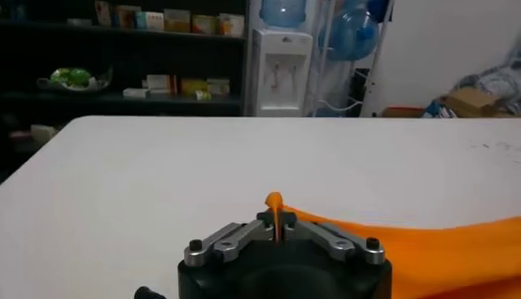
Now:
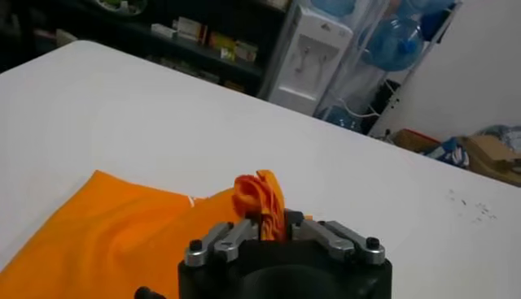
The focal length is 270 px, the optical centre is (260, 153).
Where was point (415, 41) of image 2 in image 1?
[371, 26]
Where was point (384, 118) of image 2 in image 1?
[367, 103]
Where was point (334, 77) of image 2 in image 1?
[307, 83]
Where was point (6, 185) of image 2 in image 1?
[76, 271]
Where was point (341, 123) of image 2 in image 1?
hidden
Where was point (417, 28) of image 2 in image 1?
[367, 14]
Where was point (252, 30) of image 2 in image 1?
[218, 65]
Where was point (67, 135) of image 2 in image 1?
[109, 205]
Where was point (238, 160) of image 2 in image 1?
[277, 175]
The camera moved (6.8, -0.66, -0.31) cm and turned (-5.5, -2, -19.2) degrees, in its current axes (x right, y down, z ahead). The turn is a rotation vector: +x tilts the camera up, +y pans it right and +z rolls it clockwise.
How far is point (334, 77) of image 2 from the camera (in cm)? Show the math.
In image 1: (307, 83)
Lens distortion: small
Corrected for the turn = (307, 83) rotated by (5.5, 2, 19.2) degrees = (344, 76)
Disparity in x = 344 - 334 = 10 px
Pixels from centre = 344 - 260 = 84 px
Depth = (focal length * move right - pixels from centre * move ahead) / disparity = (270 * 6.8 - 84 * (-0.31)) / 10 = (1836 - (-26.04)) / 10 = 1862.04 / 10 = 186.2 cm
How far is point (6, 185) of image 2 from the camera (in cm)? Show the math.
In image 1: (76, 271)
Lens distortion: small
Corrected for the turn = (76, 271) rotated by (5.5, 2, 19.2) degrees = (71, 178)
Disparity in x = 71 - 6 = 65 px
Pixels from centre = 71 - 260 = -189 px
Depth = (focal length * move right - pixels from centre * move ahead) / disparity = (270 * 6.8 - (-189) * (-0.31)) / 65 = (1836 - 58.59) / 65 = 1777.41 / 65 = 27.3 cm
